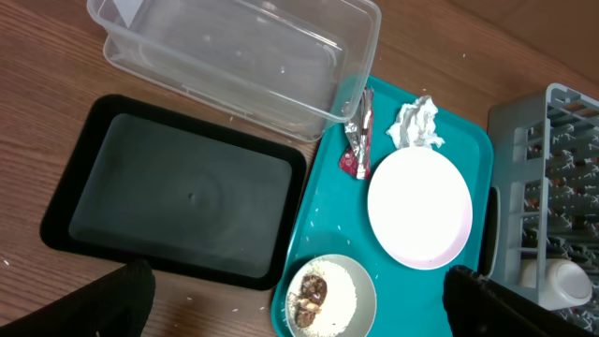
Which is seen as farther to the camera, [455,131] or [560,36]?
[560,36]

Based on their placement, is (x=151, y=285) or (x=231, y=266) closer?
(x=151, y=285)

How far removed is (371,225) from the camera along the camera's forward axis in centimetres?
45.2

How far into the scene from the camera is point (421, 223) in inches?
18.85

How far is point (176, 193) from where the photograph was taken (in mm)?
394

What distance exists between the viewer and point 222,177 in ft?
1.355

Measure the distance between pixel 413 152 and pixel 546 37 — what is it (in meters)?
0.408

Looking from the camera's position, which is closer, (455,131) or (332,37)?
(332,37)

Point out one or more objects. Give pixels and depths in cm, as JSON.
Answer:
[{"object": "tub", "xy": [235, 56], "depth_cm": 45.0}]

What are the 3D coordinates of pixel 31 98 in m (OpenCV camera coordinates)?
(-0.332, -0.087, 0.371)

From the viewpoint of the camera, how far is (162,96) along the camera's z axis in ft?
1.357

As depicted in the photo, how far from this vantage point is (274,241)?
415 mm

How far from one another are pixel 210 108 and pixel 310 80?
15.9 cm

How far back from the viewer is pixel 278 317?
0.392 m

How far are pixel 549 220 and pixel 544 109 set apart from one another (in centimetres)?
19.2

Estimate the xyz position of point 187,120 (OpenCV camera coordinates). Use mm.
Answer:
(-151, -66, 408)

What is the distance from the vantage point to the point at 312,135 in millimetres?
452

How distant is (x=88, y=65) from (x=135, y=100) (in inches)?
3.20
